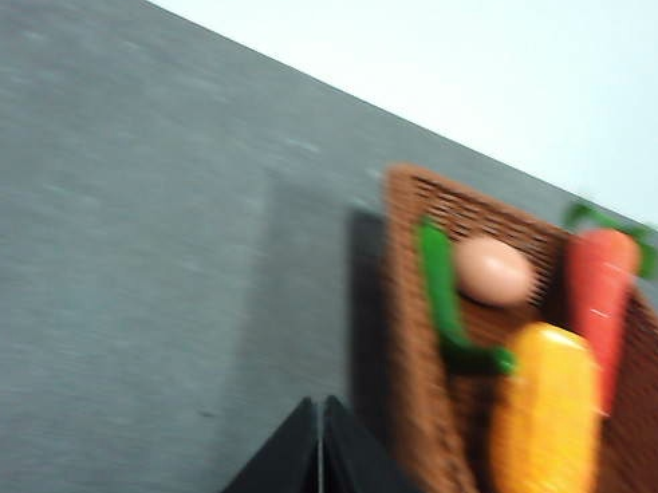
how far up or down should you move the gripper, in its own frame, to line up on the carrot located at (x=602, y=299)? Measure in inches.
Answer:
You'd move 3.3 inches down.
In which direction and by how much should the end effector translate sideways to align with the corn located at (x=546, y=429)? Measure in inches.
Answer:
About 3.8 inches to the right, I think.
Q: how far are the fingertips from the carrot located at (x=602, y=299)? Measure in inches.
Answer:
About 12.6 inches from the carrot located at (x=602, y=299).
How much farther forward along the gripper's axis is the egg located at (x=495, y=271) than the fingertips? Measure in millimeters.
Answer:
Roughly 264 millimeters ahead of the tips.
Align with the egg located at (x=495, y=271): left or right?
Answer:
Looks like right.
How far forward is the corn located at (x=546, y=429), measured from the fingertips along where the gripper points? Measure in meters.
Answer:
Around 0.118 meters forward.
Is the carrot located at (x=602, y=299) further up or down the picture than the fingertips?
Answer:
In the picture, the carrot located at (x=602, y=299) appears further up.
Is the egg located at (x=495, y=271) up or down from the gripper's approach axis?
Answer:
Move the gripper down.
